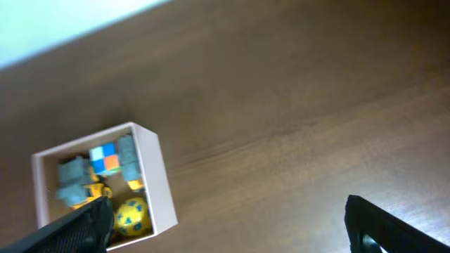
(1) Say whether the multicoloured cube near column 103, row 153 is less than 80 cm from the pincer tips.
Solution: Yep.
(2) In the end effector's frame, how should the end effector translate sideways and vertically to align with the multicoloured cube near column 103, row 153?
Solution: Left: 22.8 cm, down: 15.5 cm.
